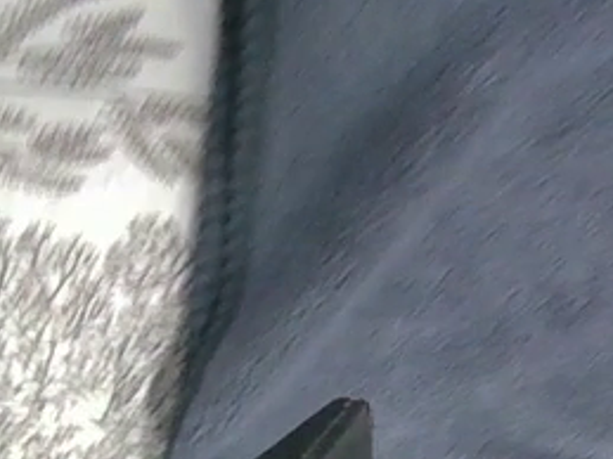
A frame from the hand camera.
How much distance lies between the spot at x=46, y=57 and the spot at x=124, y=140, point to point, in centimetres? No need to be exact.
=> around 2 cm
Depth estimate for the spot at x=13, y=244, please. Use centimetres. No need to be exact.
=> around 20 cm
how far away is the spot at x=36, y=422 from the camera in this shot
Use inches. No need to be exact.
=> around 8 in
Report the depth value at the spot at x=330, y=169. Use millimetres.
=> around 200 mm
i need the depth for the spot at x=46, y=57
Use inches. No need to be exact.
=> around 7 in
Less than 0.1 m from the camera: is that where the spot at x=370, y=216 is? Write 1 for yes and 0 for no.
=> 0
